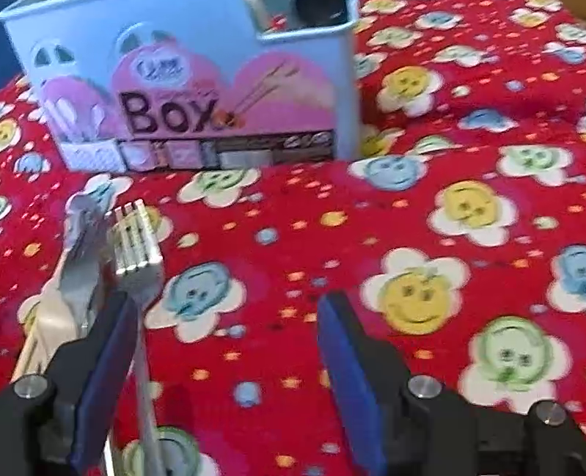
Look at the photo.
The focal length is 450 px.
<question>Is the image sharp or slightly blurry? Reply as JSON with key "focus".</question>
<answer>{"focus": "slightly blurry"}</answer>
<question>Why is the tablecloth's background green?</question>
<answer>It isn't green; it's red.</answer>
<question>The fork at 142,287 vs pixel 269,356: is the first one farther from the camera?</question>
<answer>Yes.</answer>
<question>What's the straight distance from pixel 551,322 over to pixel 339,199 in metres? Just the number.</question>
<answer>0.108</answer>
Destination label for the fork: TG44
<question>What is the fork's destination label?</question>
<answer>TG44</answer>
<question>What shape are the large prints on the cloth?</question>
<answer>Flowers with smiley faces</answer>
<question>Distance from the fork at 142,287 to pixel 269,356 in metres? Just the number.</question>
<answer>0.067</answer>
